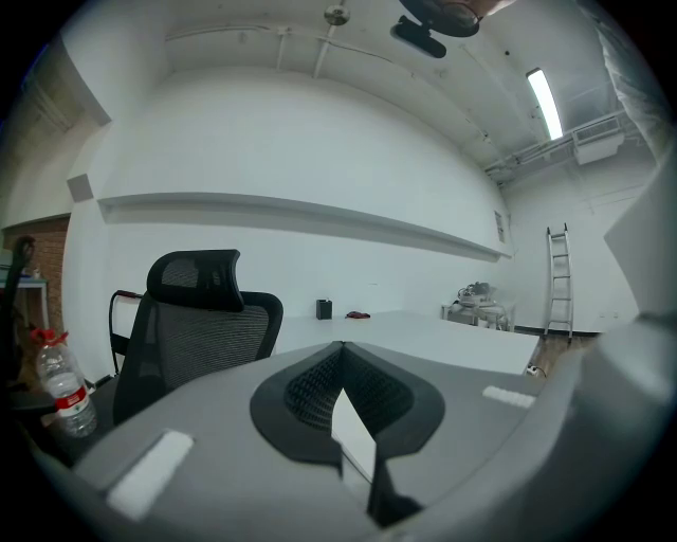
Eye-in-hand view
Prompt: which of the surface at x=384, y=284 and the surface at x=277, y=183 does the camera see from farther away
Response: The surface at x=384, y=284

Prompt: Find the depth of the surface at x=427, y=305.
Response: 3.10 m

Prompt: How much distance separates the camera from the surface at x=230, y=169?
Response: 1.65 m

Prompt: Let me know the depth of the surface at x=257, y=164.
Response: 1.80 m

